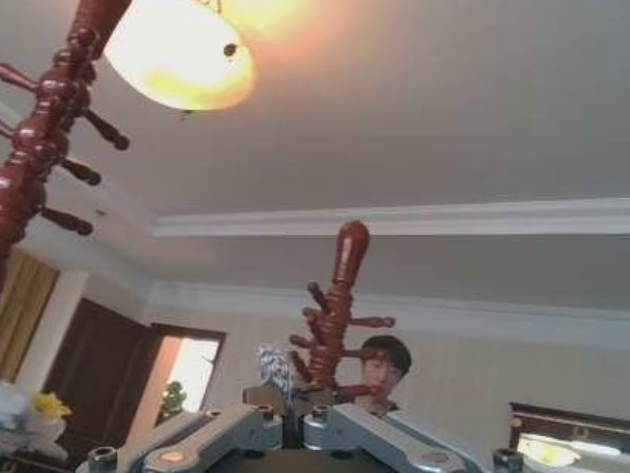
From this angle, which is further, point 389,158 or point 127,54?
point 389,158

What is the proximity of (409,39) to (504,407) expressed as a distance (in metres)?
2.355

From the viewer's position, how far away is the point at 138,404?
5.266 m

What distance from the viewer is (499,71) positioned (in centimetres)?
226.8

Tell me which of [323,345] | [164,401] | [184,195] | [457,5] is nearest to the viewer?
[323,345]

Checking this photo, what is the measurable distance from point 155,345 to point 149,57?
13.043 feet

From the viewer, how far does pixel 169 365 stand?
5.547 meters

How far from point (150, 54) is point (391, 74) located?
3.157 feet

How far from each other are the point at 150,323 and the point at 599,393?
3745mm

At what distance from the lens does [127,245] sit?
485.9 centimetres

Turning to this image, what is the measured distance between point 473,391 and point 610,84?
216.5cm

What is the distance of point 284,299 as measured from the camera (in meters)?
4.871

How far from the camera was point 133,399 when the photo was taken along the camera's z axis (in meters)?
5.239

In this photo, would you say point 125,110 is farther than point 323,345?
Yes

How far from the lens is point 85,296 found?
5.034 metres

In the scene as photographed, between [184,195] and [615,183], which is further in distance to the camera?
[184,195]

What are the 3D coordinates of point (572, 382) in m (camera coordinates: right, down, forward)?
(1.440, 0.828, 3.526)

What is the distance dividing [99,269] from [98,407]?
1.186m

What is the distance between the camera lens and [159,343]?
5482 mm

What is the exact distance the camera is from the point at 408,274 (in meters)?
3.857

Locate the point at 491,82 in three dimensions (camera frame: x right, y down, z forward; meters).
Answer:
(0.646, -0.566, 2.326)

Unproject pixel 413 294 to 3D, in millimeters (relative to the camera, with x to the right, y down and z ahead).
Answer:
(656, 398, 4190)

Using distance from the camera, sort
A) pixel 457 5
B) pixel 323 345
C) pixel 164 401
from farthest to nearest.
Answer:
pixel 164 401 → pixel 457 5 → pixel 323 345
